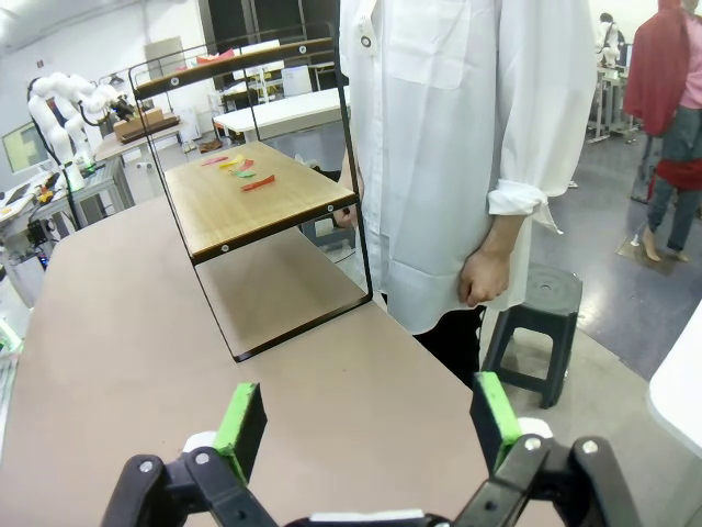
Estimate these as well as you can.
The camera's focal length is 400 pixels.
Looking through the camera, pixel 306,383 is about 17 inches away.
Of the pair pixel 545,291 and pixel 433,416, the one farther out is pixel 545,291.
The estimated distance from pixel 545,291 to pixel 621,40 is 152 inches.
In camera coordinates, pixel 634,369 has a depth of 49 inches.
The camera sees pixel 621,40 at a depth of 117 inches.
